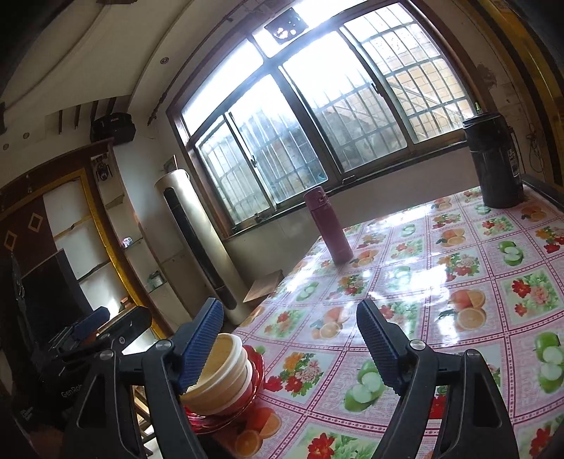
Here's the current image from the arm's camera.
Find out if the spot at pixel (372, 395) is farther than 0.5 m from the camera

No

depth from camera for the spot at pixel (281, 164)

About 1.81 m

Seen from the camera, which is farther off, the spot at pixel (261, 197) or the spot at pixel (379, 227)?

The spot at pixel (261, 197)

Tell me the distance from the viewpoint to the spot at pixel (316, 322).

About 0.41 m

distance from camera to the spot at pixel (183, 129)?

About 2.03 m

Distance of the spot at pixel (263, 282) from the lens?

About 1.66 m

